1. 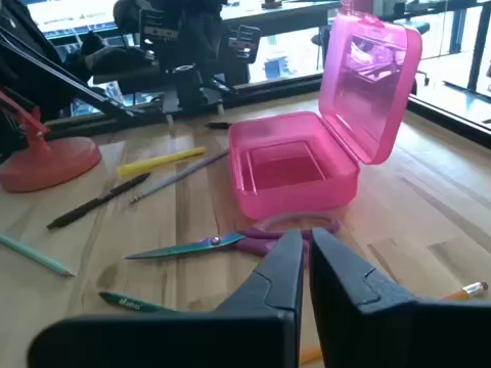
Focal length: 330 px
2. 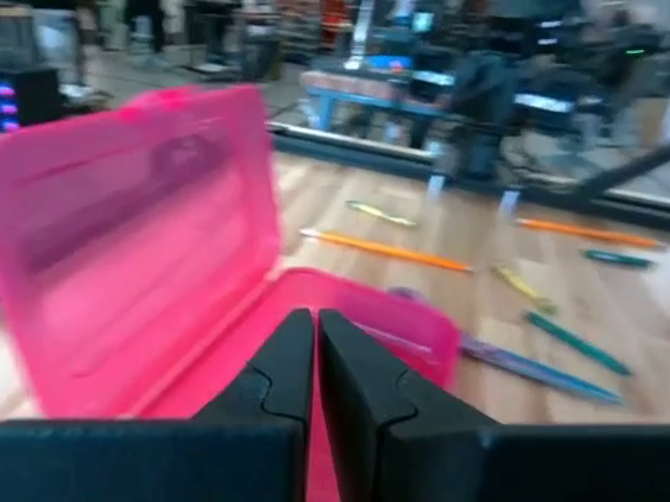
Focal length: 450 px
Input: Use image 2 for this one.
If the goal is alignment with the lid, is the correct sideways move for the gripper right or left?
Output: left
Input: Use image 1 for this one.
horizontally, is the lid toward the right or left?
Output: right
